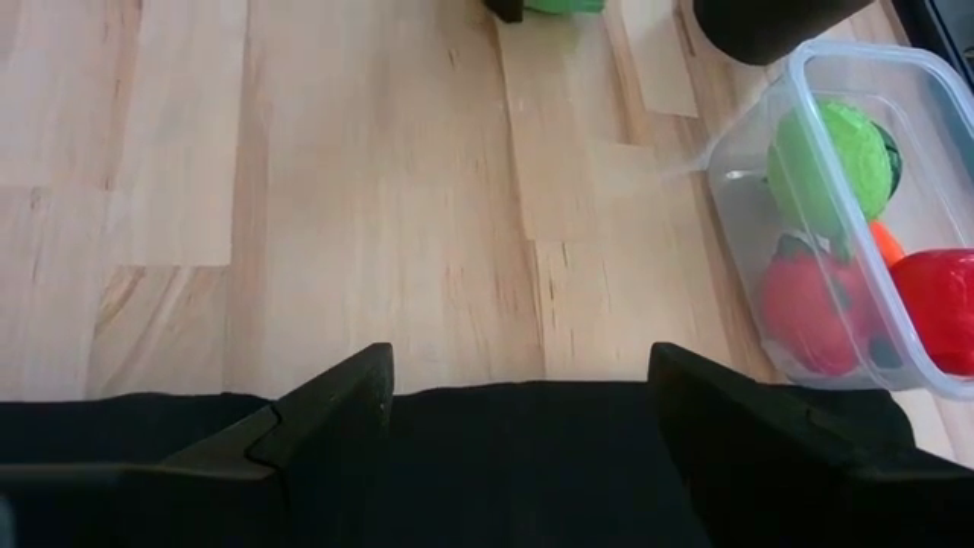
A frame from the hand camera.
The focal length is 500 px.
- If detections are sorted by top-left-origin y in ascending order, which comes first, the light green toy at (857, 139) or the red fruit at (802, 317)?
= the light green toy
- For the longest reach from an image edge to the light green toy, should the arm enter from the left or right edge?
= left
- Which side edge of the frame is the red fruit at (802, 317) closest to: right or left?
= right
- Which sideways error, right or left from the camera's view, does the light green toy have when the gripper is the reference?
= right
